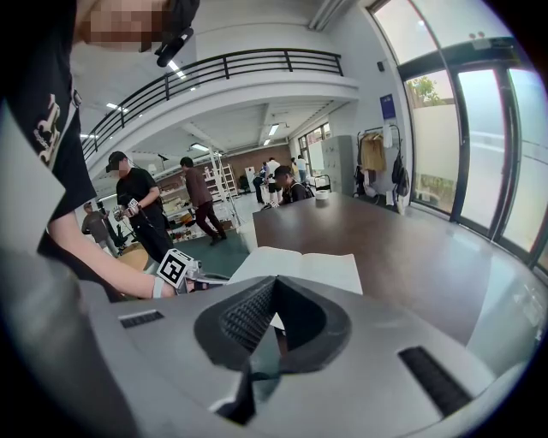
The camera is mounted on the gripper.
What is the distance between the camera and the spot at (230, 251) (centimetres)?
I'd estimate 204.0 cm.
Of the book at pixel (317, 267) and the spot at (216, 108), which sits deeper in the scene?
Probably the spot at (216, 108).
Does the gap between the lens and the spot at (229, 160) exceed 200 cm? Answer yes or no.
Yes.
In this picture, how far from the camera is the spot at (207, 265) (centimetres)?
About 181.0 cm.
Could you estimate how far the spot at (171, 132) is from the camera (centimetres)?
I'd estimate 249.0 cm.
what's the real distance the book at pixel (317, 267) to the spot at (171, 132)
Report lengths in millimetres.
Around 4257 mm, point to point.
